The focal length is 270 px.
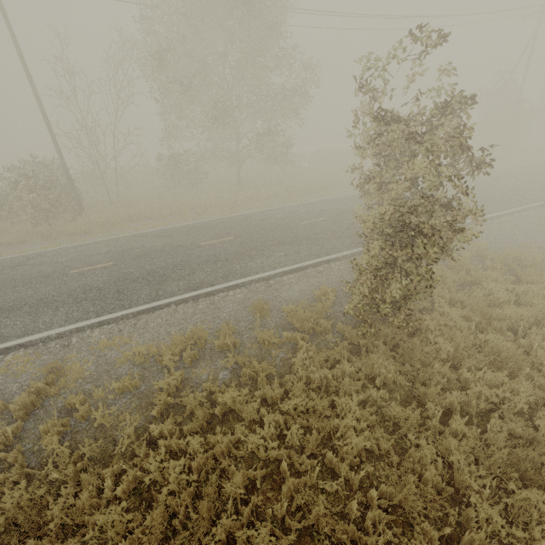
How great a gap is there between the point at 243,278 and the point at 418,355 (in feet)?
18.7

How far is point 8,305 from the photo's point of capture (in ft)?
28.3

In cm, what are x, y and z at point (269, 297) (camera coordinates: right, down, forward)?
(-10, 80, 869)

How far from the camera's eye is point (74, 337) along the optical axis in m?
7.48

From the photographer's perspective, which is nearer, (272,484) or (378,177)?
(272,484)

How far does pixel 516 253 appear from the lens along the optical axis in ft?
31.3

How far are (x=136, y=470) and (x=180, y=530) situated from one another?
1.24 meters

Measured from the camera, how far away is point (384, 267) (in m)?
6.20

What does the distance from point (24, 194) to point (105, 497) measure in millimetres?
17202

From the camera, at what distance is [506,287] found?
8750 mm

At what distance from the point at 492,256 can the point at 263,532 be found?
10.8m

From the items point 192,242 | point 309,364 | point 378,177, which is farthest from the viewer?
point 192,242

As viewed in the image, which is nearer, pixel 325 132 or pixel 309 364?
pixel 309 364

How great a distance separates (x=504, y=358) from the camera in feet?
18.9

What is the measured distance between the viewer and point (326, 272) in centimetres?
988

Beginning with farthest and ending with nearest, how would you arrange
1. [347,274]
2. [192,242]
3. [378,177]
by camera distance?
[192,242]
[347,274]
[378,177]

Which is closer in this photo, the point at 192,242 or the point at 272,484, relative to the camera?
the point at 272,484

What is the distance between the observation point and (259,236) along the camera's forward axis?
12469 millimetres

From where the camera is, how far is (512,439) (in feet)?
15.8

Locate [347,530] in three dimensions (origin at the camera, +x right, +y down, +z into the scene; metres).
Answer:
(1.01, 3.51, 3.70)
